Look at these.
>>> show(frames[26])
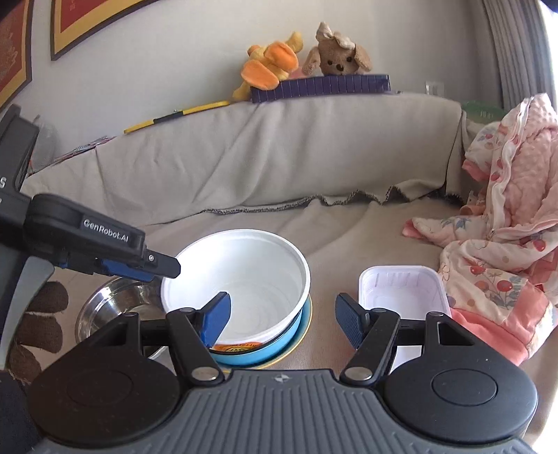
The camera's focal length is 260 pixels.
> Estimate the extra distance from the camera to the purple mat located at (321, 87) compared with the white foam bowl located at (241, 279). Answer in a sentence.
From the viewpoint, the purple mat located at (321, 87) is farther than the white foam bowl located at (241, 279) by approximately 24.1 centimeters.
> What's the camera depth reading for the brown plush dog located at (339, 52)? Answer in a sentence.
The brown plush dog located at (339, 52) lies at roughly 47.7 centimeters from the camera.
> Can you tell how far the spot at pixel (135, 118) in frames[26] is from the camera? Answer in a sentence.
From where the picture was taken, the spot at pixel (135, 118) in frames[26] is about 81.3 centimeters away.
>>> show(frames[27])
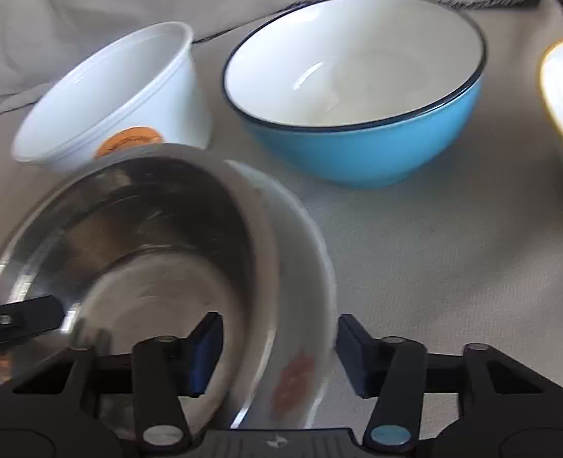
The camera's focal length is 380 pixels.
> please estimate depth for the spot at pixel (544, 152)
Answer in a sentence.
The distance between the camera and the spot at pixel (544, 152) comes out to 21.3 centimeters.
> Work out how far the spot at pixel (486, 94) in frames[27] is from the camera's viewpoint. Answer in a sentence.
The distance from the camera to the spot at pixel (486, 94) in frames[27] is 25.8 centimeters.
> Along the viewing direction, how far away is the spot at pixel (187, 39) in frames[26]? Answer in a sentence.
The camera is separated from the spot at pixel (187, 39) in frames[26] by 67.4 centimeters.
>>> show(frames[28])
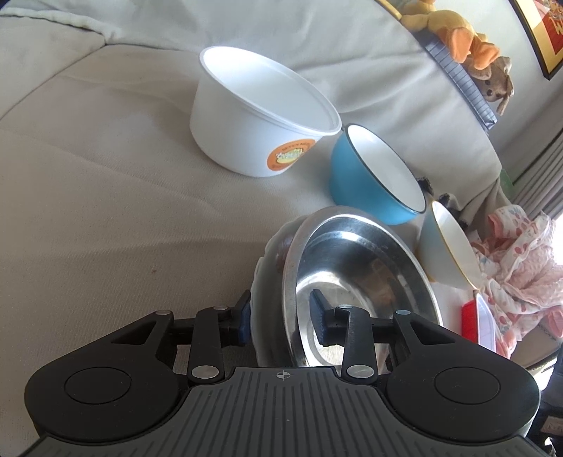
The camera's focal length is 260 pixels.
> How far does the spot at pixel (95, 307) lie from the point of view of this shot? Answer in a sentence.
The camera sees the spot at pixel (95, 307) at a depth of 12.0 centimeters.
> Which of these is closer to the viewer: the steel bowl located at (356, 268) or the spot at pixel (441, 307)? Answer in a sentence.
Of the steel bowl located at (356, 268) and the spot at pixel (441, 307), nearest the camera position is the steel bowl located at (356, 268).
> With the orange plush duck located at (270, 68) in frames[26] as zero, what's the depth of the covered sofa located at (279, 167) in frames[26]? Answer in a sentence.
The front-to-back separation from the orange plush duck located at (270, 68) in frames[26] back to the covered sofa located at (279, 167) in frames[26] is 14.0 centimeters.
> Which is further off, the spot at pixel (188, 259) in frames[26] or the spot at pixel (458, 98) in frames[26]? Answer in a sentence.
Checking the spot at pixel (188, 259) in frames[26] against the spot at pixel (458, 98) in frames[26], the farther from the camera turns out to be the spot at pixel (458, 98) in frames[26].
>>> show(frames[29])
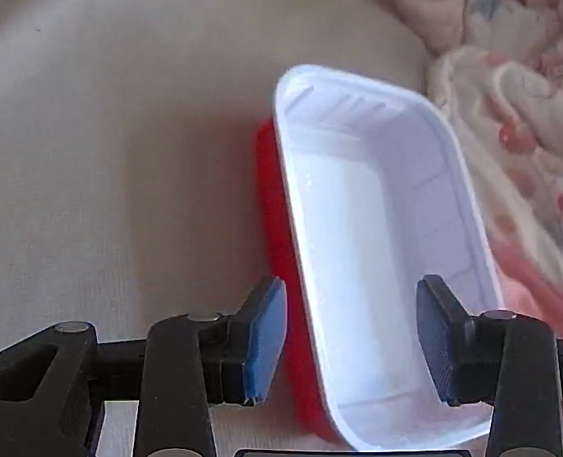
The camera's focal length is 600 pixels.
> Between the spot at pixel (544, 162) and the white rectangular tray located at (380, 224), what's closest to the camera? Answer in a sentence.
Of the two, the spot at pixel (544, 162) and the white rectangular tray located at (380, 224), the one nearest the camera is the white rectangular tray located at (380, 224).
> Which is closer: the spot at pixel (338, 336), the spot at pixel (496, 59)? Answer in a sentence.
Looking at the spot at pixel (338, 336) and the spot at pixel (496, 59), the camera sits closer to the spot at pixel (338, 336).
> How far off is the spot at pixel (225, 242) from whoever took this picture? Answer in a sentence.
Along the camera's viewing axis, the spot at pixel (225, 242) is 25.0 centimeters out.
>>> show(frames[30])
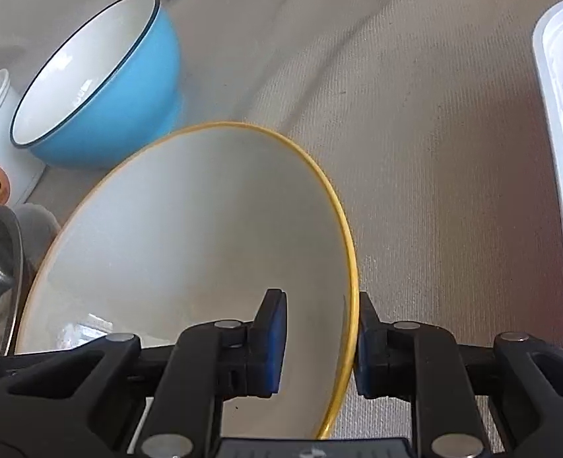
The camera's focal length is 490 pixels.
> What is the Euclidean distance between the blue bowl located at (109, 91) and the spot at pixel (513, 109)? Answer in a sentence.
As the crow flies, the blue bowl located at (109, 91) to the spot at pixel (513, 109) is 20.9 centimeters.
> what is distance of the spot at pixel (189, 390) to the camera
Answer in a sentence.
From the viewpoint of this photo, the spot at pixel (189, 390) is 7.6 centimeters away.
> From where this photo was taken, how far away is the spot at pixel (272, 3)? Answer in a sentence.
In this image, the depth of the spot at pixel (272, 3) is roughly 35.6 centimeters.
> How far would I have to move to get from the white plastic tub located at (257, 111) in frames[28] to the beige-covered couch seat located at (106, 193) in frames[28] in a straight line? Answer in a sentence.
The white plastic tub located at (257, 111) in frames[28] and the beige-covered couch seat located at (106, 193) in frames[28] sit about 12.4 centimeters from each other.
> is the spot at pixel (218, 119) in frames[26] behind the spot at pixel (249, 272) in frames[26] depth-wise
Yes
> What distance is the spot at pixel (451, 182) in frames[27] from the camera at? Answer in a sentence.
Relative to the camera, the spot at pixel (451, 182) in frames[27] sits at a depth of 22.0 centimeters.
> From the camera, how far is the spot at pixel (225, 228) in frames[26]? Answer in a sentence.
The distance from the camera to the spot at pixel (225, 228) in frames[26] is 58.4 centimeters.
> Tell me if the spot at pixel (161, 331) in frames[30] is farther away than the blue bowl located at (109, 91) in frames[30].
No
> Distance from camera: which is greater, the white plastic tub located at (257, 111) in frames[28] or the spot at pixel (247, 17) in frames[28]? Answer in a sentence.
Between the spot at pixel (247, 17) in frames[28] and the white plastic tub located at (257, 111) in frames[28], the one that lies farther from the camera is the spot at pixel (247, 17) in frames[28].
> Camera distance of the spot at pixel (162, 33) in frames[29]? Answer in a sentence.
The camera sees the spot at pixel (162, 33) in frames[29] at a depth of 27.4 centimeters.
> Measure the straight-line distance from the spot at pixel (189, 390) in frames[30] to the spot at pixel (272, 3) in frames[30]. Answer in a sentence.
The distance separating the spot at pixel (189, 390) in frames[30] and the spot at pixel (272, 3) in frames[30] is roughly 34.4 centimeters.
